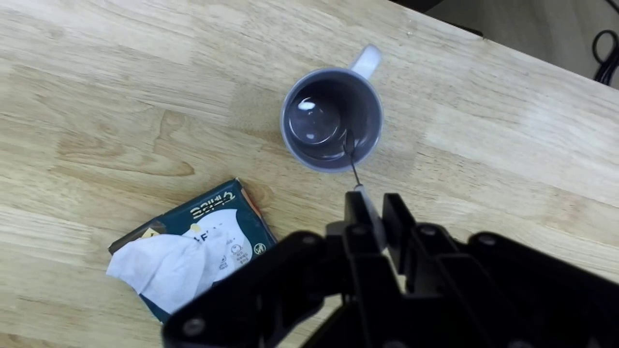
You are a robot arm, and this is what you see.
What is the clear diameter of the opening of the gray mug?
Approximately 0.08 metres.
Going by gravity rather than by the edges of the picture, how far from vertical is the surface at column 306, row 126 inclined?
Approximately 89 deg.
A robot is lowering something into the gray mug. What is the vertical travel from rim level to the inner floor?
Approximately 0.12 metres.
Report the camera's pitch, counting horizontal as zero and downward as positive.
Approximately 78 deg.
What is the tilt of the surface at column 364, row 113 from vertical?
Approximately 5 deg.
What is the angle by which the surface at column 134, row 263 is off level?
Approximately 3 deg.
